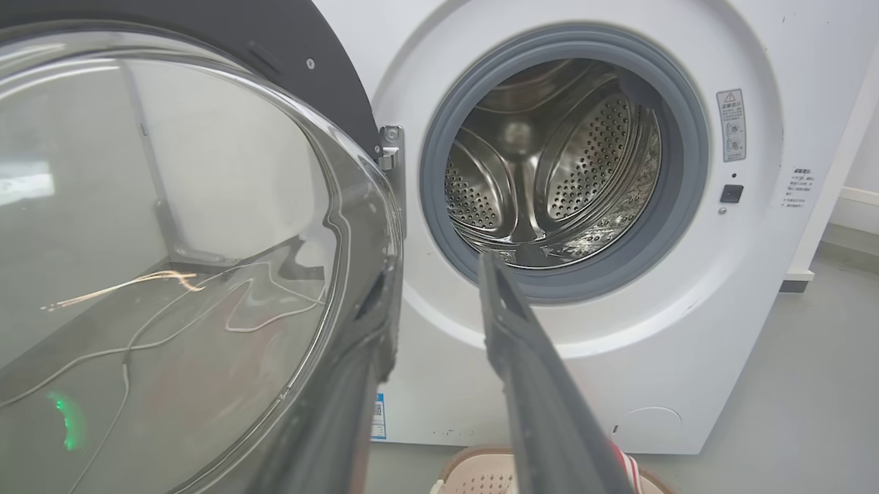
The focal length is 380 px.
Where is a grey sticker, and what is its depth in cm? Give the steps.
Position in the image: (731, 97)
Edges: (729, 90), (736, 159)
Apparent span = sqrt((736 - 729)^2 + (159 - 90)^2) = 69 px
Real span ≈ 8.0 cm
Distance from the camera = focal length * real span / apparent span = 380 * 8.0 / 69 = 44.1 cm
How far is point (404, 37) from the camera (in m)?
0.39
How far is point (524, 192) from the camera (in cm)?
81.4
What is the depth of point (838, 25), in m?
0.36
